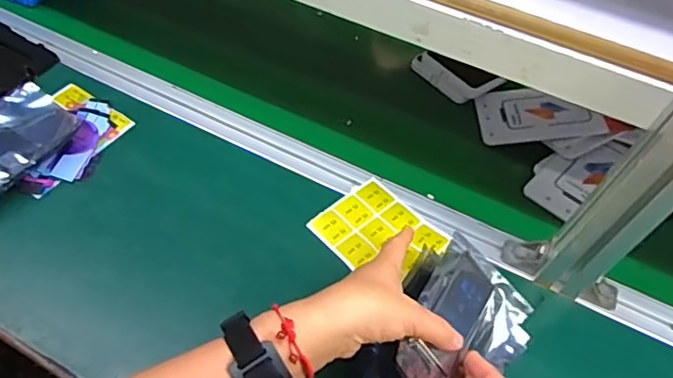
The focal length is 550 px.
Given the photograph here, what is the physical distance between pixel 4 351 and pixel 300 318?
23.05 inches

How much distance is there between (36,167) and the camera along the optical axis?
513mm

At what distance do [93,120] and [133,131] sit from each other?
4.6cm

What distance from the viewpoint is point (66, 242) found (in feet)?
1.578

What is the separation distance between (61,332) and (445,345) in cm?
31.1

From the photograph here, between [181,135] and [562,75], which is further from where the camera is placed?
[181,135]

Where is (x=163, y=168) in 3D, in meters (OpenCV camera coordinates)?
(-0.181, -0.022, 0.550)

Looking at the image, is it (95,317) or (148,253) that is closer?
(95,317)

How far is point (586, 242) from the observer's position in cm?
50.8

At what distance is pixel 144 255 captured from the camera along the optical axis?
492mm

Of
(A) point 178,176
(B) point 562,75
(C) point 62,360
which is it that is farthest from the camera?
(A) point 178,176

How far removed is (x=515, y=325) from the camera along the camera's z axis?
512 millimetres

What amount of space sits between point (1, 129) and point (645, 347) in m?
0.652

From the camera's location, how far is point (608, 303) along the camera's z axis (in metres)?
0.562

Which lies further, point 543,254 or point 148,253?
point 543,254

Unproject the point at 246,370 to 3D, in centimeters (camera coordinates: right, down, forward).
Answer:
(-6.3, 12.6, 37.3)

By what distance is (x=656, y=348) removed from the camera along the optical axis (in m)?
0.552

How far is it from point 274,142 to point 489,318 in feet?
0.941

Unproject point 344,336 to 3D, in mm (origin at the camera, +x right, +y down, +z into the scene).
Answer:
(3, 105, 398)

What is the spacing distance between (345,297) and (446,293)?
0.106m

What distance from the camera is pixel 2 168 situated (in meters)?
0.491

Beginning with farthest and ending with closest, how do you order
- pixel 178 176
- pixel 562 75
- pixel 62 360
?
pixel 178 176
pixel 562 75
pixel 62 360

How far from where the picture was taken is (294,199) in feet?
1.851
